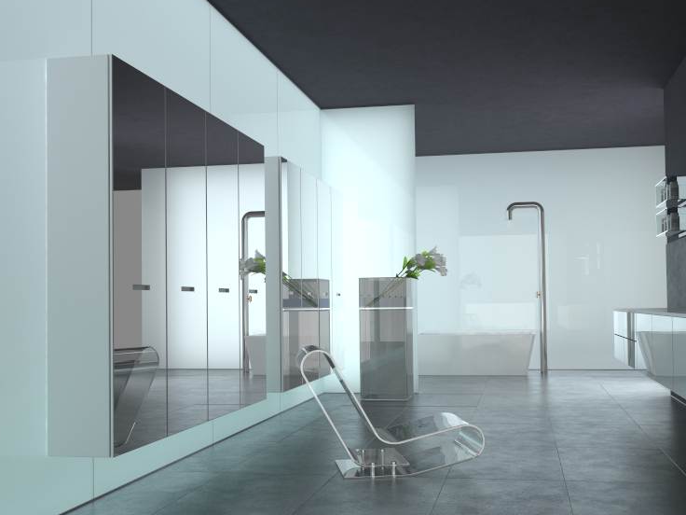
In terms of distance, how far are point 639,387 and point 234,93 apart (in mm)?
6745

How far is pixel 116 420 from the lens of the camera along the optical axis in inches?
179

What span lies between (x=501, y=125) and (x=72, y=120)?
28.1 feet

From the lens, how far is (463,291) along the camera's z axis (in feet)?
47.2

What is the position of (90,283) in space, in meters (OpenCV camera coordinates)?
(-1.39, 0.14, 4.60)

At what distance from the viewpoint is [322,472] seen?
575 cm

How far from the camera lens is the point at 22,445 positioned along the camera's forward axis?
4.39 m

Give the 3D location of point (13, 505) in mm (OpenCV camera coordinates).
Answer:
(-1697, 1277, 4292)

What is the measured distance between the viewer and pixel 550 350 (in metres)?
14.0

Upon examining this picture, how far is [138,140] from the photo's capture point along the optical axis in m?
4.92

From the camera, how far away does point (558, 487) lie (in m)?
5.14

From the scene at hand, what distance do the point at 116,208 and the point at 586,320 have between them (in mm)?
10820

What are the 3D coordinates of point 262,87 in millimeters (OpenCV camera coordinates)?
(-831, -1756, 8628)

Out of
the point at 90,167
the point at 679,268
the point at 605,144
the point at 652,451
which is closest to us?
the point at 90,167

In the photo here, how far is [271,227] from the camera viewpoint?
780 cm

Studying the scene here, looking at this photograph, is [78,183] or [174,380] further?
[174,380]

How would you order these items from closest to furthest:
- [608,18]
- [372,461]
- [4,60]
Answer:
[4,60]
[372,461]
[608,18]

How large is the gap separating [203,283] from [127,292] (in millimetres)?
1148

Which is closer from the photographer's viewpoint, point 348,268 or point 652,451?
point 652,451

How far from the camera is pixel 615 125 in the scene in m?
12.3

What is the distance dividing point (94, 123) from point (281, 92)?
190 inches

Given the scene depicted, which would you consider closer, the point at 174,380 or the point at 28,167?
the point at 28,167

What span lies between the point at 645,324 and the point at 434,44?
3.49 meters
